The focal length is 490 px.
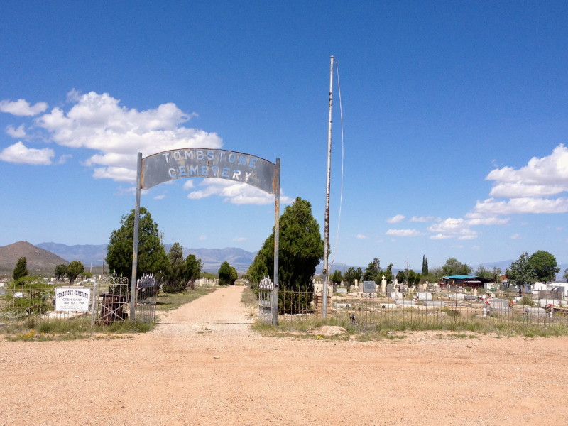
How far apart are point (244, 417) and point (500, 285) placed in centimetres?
6958

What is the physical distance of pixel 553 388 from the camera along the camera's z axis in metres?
8.44

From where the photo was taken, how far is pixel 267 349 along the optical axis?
38.6 ft

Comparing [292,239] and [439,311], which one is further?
[439,311]

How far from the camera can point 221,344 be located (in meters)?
12.5

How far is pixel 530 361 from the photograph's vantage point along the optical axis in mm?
11031

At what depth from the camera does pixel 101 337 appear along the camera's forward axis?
42.9 feet

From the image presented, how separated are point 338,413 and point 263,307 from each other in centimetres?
1004

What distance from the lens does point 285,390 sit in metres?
7.87

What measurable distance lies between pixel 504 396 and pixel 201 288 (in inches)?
2074

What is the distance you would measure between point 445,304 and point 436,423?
28.1m

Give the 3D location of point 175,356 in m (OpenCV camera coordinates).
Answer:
(-2.34, 3.11, 10.68)

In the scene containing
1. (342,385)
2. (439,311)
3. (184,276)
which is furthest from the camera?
(184,276)

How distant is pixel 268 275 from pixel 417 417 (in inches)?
629

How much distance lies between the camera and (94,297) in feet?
46.2

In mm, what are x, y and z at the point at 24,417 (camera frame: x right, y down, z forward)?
(-3290, 2588, 6258)

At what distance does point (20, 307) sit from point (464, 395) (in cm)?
1376

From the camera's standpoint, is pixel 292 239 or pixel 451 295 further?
pixel 451 295

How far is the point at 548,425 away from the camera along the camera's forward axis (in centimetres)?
646

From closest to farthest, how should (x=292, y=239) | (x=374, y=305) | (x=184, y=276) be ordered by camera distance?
(x=292, y=239), (x=374, y=305), (x=184, y=276)

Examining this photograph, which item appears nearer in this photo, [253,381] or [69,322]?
[253,381]

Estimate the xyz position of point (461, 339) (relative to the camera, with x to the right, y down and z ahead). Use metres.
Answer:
(5.13, 3.65, 14.28)

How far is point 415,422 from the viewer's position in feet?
21.3
